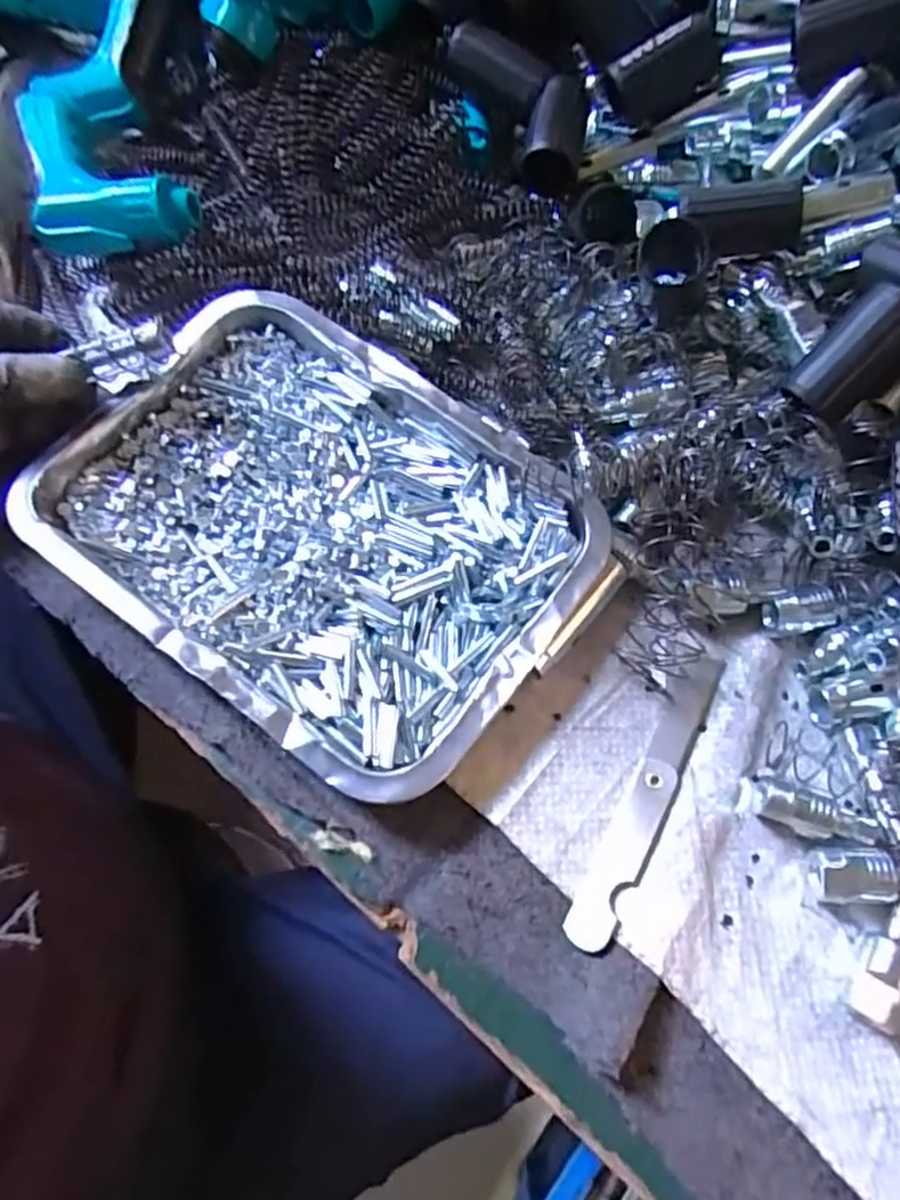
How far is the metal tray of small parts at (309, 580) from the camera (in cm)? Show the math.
Opposite edges: (126, 397), (511, 698)
Real span ~ 24.4 cm
Span in the image = sqrt((511 - 126)**2 + (698 - 397)**2) = 489 px
Focal length ~ 710 px
Depth = focal length * real span / span in the image = 710 * 24.4 / 489 = 35.4 cm
